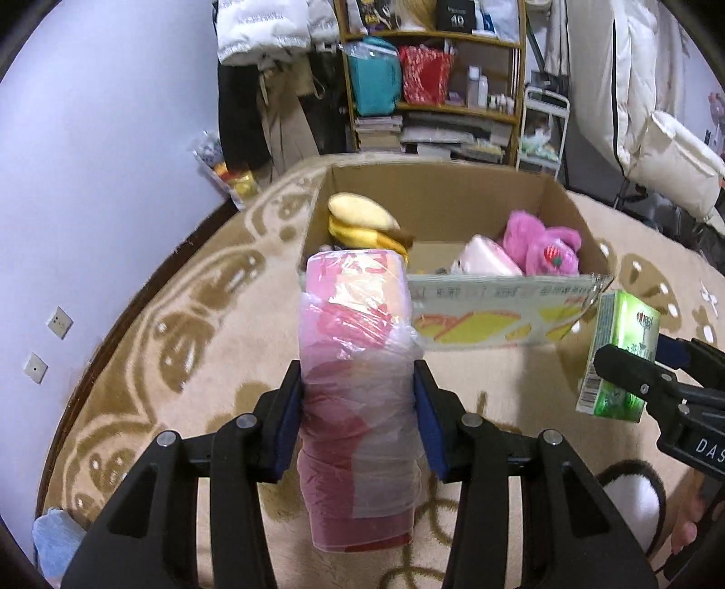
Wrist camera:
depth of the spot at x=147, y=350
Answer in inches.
Looks like 10.9 in.
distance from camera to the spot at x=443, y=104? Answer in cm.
Approximately 88.4 cm.
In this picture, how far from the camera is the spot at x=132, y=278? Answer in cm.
84.4 cm from the camera.
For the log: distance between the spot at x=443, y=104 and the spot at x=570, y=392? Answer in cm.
110.1 cm or so.
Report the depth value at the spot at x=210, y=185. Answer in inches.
It's roughly 42.9 in from the lens.
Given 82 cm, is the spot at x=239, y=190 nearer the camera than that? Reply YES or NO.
NO
